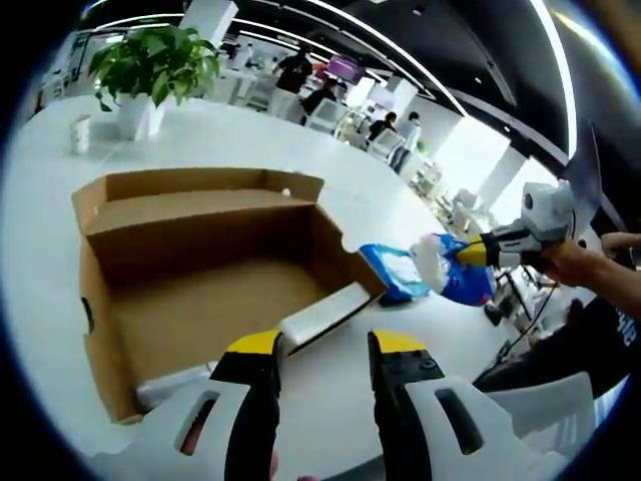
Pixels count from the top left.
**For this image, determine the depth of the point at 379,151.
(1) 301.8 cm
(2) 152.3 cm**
(1) 301.8 cm

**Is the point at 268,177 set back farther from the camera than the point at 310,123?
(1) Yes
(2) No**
(2) No

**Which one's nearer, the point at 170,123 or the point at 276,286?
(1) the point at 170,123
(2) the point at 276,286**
(2) the point at 276,286

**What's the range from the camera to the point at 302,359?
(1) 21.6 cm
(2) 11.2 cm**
(1) 21.6 cm

